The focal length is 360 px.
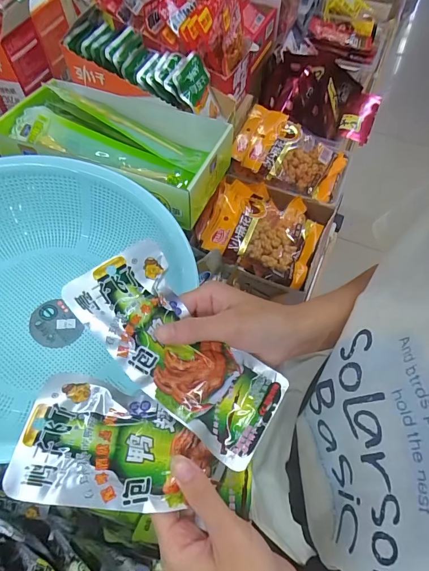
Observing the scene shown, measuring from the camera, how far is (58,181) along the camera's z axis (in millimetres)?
433

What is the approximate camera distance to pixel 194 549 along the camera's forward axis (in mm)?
238

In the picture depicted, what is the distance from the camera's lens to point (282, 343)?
0.303 m

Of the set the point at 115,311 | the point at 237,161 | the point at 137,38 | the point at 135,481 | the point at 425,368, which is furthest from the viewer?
the point at 237,161

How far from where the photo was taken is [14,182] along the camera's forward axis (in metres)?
0.419

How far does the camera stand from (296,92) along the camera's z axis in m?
0.728

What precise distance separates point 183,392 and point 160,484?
6.5cm

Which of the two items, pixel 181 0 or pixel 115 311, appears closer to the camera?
pixel 115 311

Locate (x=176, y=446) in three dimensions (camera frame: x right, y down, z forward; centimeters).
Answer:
(-2.9, 12.2, 27.2)

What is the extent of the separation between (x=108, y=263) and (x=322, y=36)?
0.877 m

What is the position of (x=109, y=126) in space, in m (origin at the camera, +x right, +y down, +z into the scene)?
(-0.143, -0.216, 0.487)

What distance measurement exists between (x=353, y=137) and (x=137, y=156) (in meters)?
0.432

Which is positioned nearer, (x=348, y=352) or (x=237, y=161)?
(x=348, y=352)

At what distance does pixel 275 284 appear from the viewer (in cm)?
51.7

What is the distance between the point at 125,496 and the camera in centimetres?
24.7

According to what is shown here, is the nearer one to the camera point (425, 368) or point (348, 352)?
point (425, 368)

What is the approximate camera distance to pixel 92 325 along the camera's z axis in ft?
0.873

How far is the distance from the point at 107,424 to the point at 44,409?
0.044 m

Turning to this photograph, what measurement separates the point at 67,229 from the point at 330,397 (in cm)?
38.0

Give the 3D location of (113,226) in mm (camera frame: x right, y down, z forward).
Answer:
(-133, -78, 473)

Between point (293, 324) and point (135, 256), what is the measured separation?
0.144 meters

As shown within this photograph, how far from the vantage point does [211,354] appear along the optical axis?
29.6cm

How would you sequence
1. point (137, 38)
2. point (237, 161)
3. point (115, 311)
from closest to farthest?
point (115, 311)
point (137, 38)
point (237, 161)
